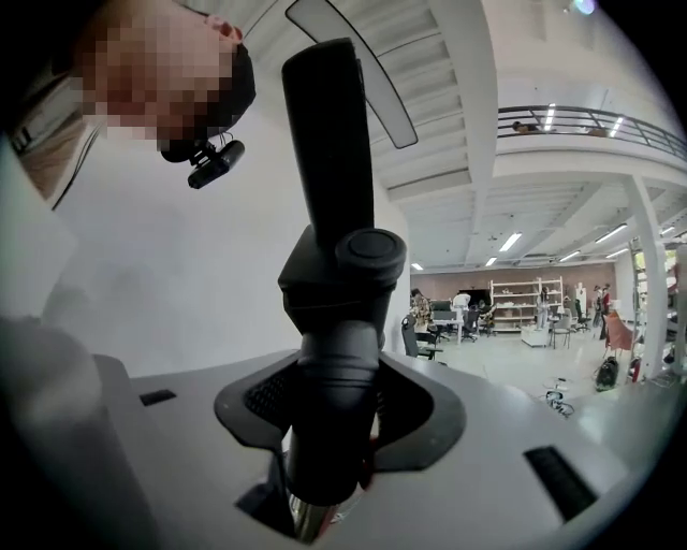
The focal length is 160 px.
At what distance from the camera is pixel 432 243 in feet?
13.651

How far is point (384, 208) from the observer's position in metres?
2.061

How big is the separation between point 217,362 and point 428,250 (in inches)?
215.20

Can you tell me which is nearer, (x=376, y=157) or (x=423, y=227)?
(x=376, y=157)

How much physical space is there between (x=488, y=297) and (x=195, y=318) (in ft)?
24.232

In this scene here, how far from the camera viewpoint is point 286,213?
0.848m

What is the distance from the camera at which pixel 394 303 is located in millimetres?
2133

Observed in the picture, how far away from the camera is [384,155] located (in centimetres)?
157.8

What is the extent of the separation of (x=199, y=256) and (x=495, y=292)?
301.88 inches

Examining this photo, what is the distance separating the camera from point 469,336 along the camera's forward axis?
4241 mm

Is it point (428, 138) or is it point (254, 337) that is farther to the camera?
point (428, 138)

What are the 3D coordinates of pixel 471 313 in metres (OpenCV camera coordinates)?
(3.892, 1.278, 4.153)

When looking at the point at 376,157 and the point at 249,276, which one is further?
the point at 376,157

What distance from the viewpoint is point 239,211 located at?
25.28 inches

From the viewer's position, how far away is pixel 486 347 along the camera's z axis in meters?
3.376

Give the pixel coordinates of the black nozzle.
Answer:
[331, 321]

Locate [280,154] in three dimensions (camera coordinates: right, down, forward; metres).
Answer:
(-0.380, -0.698, 0.809)

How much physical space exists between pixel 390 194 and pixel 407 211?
0.750 m
